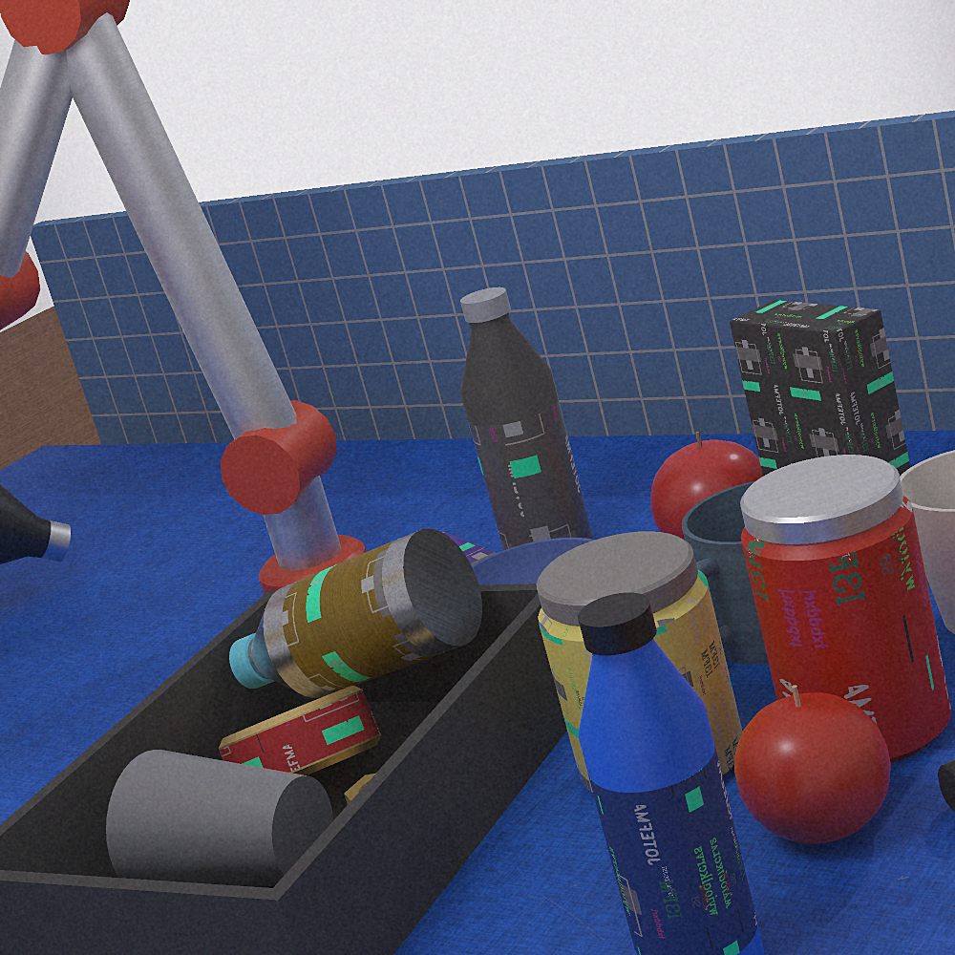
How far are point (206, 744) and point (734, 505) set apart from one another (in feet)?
1.106

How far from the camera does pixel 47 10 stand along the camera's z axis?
1177 mm

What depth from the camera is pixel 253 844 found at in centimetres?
93.0

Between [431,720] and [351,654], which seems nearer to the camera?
[431,720]

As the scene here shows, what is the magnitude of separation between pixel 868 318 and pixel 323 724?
1.262 ft

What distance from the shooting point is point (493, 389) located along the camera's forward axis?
1212 millimetres

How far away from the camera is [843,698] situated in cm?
92.9

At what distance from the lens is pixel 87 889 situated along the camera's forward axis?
879 mm

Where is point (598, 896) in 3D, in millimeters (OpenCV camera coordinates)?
(57, 197, 902)

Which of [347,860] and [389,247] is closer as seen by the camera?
[347,860]

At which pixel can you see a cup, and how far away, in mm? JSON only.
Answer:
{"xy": [211, 820], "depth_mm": 940}

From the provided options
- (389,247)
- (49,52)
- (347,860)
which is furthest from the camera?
(389,247)

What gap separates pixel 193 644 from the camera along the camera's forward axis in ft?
4.318

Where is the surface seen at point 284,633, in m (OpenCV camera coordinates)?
(-0.106, 0.086, 1.052)

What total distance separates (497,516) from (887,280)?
0.362 metres

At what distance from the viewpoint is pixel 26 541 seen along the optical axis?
1469 mm

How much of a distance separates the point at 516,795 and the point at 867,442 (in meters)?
0.295

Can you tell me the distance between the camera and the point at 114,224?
5.973ft
